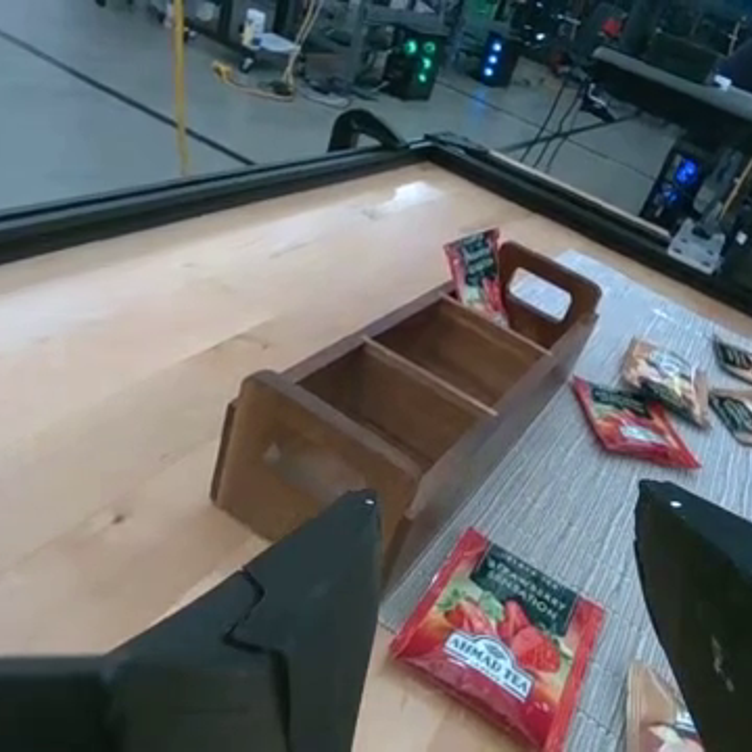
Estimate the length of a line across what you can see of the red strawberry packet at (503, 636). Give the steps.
True size ~ 6.4 cm
Endpoints: (429, 589), (580, 686)
Size in the image = sqrt((580 - 429)**2 + (686 - 589)**2) = 179 px
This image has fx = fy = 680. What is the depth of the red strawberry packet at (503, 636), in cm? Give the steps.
Distance = focal length * true size / size in the image = 680 * 6.4 / 179 = 24.3 cm
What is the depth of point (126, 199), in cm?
41.5
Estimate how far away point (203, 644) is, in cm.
5.9
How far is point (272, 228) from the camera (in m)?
0.48
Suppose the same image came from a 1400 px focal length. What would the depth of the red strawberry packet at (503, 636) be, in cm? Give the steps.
Distance = focal length * true size / size in the image = 1400 * 6.4 / 179 = 50.1 cm
